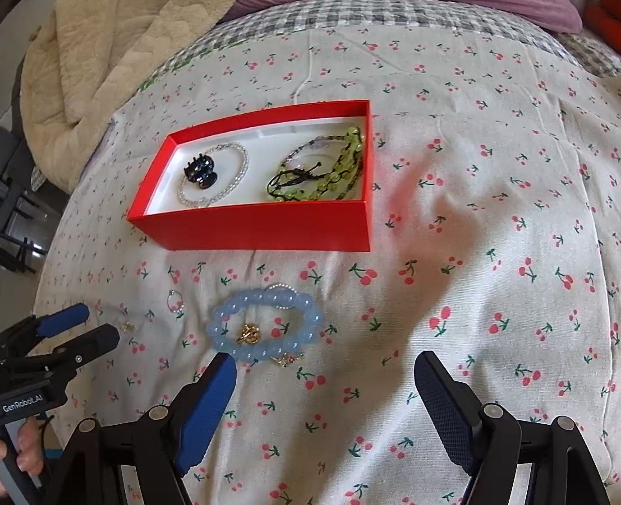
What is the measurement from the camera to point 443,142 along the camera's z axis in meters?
0.200

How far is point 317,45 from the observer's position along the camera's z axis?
28.3cm

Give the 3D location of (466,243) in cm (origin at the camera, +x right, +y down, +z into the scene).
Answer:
(9.3, -0.7, 14.8)

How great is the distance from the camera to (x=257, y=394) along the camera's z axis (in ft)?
0.530

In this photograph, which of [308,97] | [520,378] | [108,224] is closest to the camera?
[520,378]

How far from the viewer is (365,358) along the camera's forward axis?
15.2 centimetres

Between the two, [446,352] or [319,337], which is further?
[319,337]

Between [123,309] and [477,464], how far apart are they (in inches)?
10.76

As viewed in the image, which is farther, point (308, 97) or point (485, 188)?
point (308, 97)

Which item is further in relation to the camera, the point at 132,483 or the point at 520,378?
the point at 132,483

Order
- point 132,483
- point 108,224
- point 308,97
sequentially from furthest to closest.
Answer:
point 108,224 → point 308,97 → point 132,483

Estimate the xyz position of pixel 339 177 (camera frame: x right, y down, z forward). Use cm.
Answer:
(1.6, -4.4, 15.7)

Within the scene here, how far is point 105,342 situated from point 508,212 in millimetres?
283

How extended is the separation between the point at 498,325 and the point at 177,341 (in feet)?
0.747

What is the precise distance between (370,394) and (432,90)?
26.3 centimetres

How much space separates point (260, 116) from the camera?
197 mm

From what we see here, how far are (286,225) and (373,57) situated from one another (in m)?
0.258

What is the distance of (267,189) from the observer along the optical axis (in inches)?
6.78

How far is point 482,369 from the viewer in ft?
0.429

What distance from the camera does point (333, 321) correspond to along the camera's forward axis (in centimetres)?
16.8

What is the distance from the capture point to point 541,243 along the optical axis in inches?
5.51

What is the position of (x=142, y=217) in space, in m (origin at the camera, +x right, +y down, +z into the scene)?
(-0.123, -0.028, 0.177)

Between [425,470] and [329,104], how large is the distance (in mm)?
242
